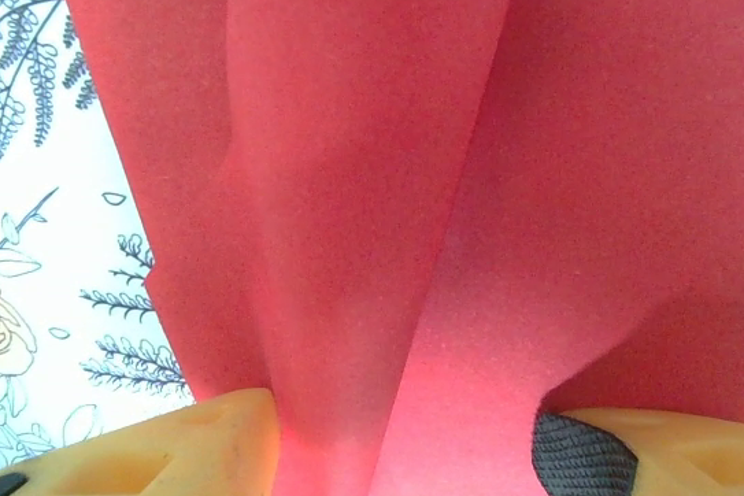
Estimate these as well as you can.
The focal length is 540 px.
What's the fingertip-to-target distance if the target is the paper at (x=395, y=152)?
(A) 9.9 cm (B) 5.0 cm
B

